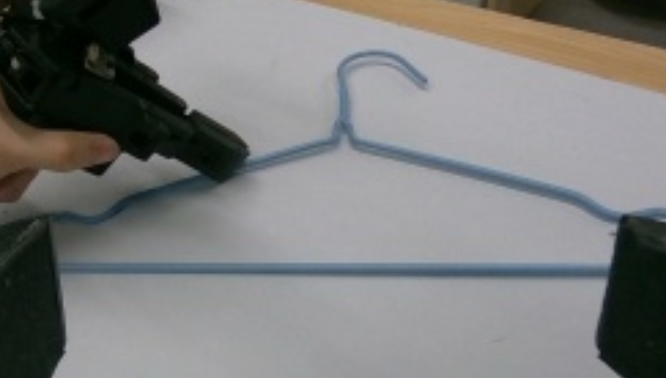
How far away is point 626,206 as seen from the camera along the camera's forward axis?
1.019 ft

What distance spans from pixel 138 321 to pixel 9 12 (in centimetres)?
14.8

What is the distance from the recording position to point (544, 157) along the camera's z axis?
1.127ft

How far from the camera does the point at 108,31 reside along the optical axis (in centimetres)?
25.4

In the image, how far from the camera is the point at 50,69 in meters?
0.243

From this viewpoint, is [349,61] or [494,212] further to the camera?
[349,61]

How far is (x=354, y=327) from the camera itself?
10.25 inches

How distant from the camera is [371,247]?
296 millimetres

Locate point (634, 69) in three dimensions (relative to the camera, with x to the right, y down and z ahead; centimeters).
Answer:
(21.0, -8.3, 44.0)

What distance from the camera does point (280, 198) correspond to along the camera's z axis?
1.070 ft

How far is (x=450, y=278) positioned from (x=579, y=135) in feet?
0.443

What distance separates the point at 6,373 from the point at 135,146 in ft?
0.757

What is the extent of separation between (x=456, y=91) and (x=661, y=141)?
0.391 feet

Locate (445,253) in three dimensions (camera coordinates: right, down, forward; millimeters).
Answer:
(53, 31, 292)

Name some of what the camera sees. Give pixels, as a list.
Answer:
- hanger [461, 168]

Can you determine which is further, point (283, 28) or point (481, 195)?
point (283, 28)

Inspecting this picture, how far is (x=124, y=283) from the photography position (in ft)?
0.928

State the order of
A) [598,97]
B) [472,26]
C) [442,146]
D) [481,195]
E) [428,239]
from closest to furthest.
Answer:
[428,239]
[481,195]
[442,146]
[598,97]
[472,26]
